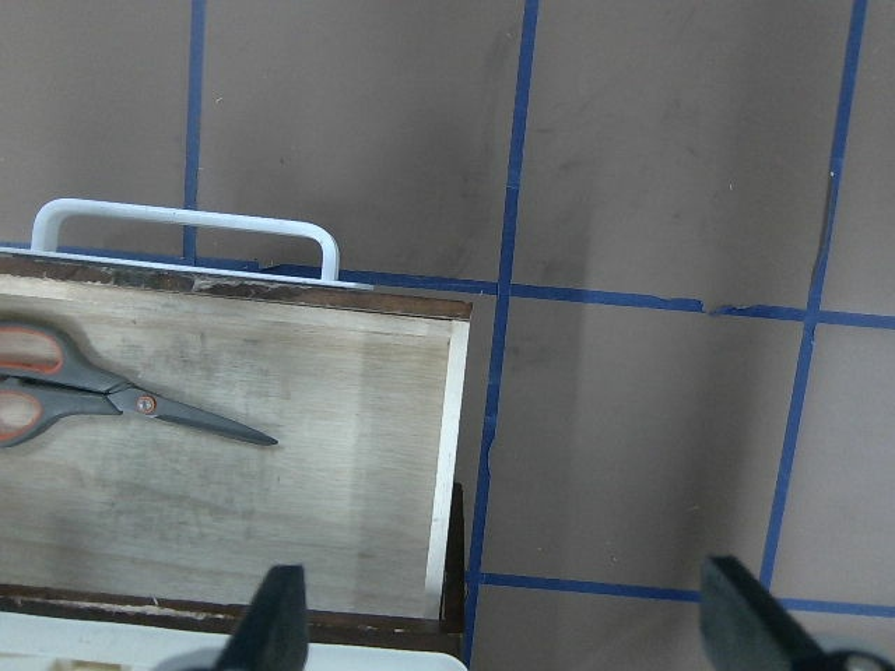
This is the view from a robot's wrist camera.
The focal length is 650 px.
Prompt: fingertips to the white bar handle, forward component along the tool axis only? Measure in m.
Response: 0.204

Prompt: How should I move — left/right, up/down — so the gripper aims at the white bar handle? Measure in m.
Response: 0.227 to the left, 0.109 up

